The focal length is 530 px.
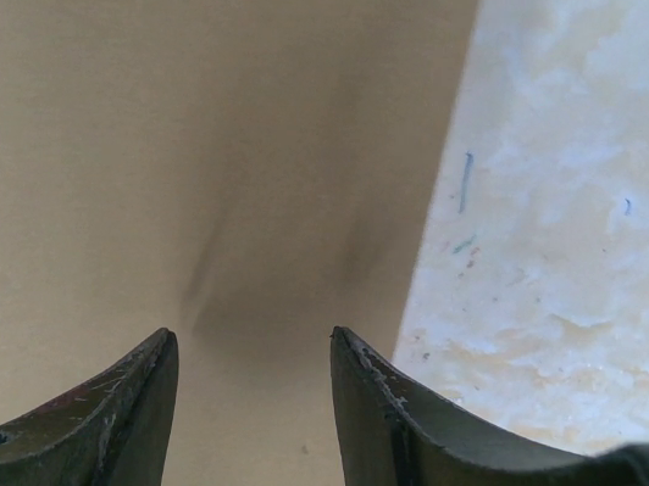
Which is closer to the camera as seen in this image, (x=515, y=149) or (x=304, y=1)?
(x=304, y=1)

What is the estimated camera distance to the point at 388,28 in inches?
7.41

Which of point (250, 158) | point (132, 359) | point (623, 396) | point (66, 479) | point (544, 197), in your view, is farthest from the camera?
point (623, 396)

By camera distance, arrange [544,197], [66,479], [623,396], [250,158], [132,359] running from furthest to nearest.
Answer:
1. [623,396]
2. [544,197]
3. [250,158]
4. [132,359]
5. [66,479]

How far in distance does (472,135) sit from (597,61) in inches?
1.93

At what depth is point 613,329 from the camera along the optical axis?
0.241 m

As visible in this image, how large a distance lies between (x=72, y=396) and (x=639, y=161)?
21.7 cm

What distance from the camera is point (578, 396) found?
0.252 metres

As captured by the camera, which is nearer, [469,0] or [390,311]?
[469,0]

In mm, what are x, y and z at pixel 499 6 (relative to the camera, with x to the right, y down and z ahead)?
(60, -82, 194)

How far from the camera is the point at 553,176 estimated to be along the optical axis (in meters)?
0.216

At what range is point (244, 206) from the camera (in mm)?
203

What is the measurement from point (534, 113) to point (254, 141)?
0.105 meters

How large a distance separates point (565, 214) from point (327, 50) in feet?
0.379

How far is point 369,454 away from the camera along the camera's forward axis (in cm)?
9.9

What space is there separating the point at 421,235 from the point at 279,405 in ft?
0.309

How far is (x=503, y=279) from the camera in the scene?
0.230m

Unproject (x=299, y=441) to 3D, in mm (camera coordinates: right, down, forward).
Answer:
(-12, 89, 233)

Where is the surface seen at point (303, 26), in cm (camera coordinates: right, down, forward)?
(-0.8, -7.3, 18.2)

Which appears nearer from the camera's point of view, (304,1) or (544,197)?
(304,1)

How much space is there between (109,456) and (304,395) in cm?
15.3

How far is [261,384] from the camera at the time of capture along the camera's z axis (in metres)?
0.223

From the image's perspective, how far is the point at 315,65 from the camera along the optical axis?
18.8cm
